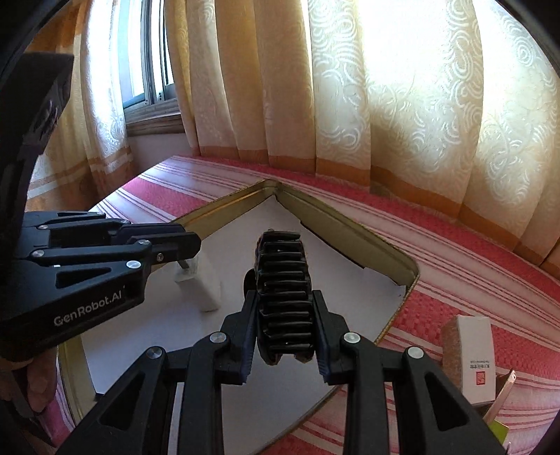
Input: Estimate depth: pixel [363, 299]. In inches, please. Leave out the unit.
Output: 7.0
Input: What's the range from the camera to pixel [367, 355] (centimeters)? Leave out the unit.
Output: 6.4
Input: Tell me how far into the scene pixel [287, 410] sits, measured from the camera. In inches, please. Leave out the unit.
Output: 4.5
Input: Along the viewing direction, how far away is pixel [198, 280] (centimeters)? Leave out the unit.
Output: 14.8
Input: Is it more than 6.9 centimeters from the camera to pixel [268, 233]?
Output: Yes
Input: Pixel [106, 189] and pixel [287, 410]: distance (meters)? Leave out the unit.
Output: 0.965
